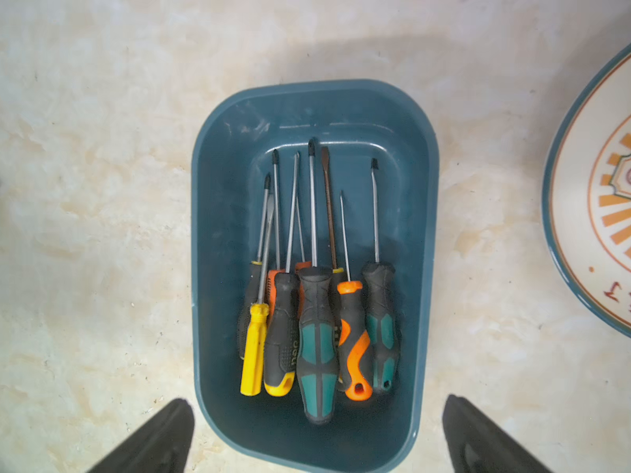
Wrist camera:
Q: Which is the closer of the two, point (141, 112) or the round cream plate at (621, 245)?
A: It's the round cream plate at (621, 245).
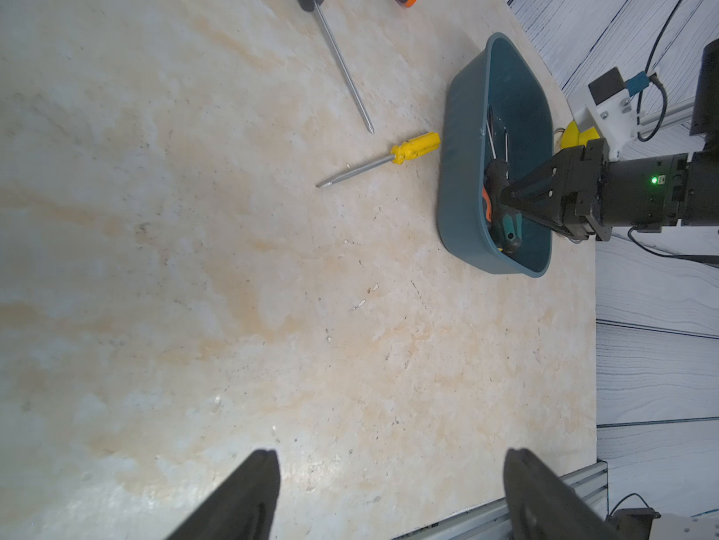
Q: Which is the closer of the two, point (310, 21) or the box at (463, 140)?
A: It's point (310, 21).
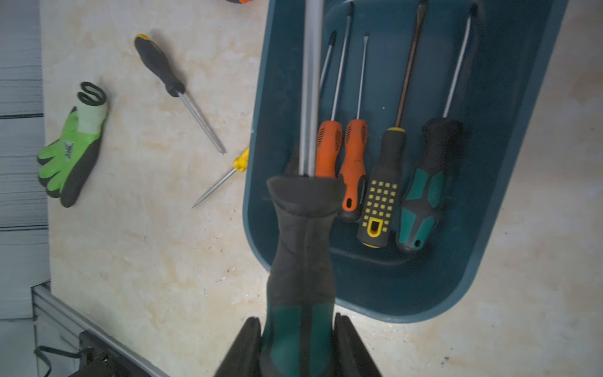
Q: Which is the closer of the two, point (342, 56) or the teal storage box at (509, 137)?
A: It's the teal storage box at (509, 137).
